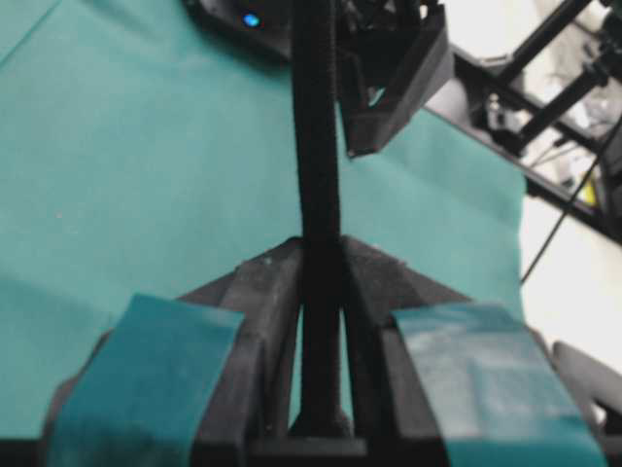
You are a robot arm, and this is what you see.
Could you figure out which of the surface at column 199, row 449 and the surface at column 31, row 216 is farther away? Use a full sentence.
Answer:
Ranking the surface at column 199, row 449 and the surface at column 31, row 216 by depth, the farther comes out as the surface at column 31, row 216.
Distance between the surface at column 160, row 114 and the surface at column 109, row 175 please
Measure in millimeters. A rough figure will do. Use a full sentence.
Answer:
Taking depth into account, the surface at column 160, row 114 and the surface at column 109, row 175 are 82 mm apart.
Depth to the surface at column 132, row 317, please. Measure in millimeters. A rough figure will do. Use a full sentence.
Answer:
The distance from the camera to the surface at column 132, row 317 is 86 mm.
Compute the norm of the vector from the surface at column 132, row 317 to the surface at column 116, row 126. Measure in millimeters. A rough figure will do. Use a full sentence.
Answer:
The surface at column 132, row 317 and the surface at column 116, row 126 sit about 375 mm from each other.
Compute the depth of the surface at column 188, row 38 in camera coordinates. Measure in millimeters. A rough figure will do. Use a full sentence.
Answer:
Relative to the camera, the surface at column 188, row 38 sits at a depth of 541 mm.
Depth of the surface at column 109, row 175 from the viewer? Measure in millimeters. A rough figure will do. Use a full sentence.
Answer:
From the lens, the surface at column 109, row 175 is about 407 mm away.
